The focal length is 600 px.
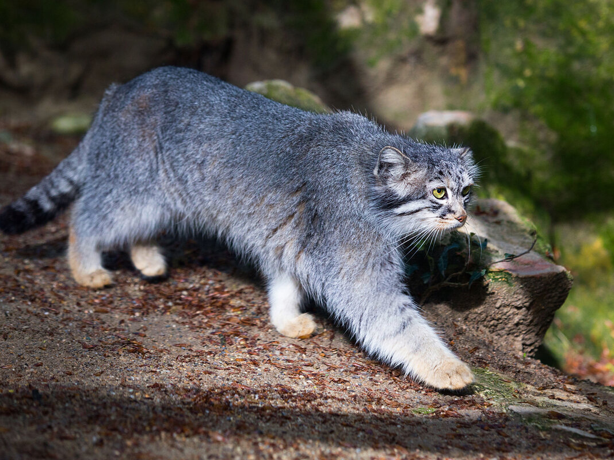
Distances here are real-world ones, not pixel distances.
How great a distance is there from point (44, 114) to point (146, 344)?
7.35 metres

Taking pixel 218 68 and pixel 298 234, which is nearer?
pixel 298 234

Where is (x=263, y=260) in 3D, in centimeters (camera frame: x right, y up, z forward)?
(-34, -24, 476)

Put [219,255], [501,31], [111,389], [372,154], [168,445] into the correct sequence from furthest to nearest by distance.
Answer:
[501,31]
[219,255]
[372,154]
[111,389]
[168,445]

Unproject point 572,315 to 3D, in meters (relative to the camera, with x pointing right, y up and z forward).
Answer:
(3.04, -0.98, 6.80)

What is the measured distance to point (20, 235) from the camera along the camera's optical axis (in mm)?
6459

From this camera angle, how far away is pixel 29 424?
2906 millimetres

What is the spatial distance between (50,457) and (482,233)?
143 inches

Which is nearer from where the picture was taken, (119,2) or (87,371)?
(87,371)

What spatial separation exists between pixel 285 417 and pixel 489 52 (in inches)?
251

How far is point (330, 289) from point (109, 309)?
1.92 metres

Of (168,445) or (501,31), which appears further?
(501,31)

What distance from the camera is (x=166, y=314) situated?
493 cm

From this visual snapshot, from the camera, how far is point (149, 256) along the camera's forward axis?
18.2 ft

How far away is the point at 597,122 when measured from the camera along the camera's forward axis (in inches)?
272

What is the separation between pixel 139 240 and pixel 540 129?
15.8 feet

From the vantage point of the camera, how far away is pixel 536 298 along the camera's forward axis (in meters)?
4.74

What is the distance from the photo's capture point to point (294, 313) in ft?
15.5

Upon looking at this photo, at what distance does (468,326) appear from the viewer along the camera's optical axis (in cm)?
479

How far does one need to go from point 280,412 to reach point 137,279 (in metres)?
2.65

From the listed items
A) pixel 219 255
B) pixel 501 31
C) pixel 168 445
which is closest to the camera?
pixel 168 445

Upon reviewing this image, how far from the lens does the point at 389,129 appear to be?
5475 mm

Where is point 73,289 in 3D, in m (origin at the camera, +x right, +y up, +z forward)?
(-2.01, -0.52, 5.25)
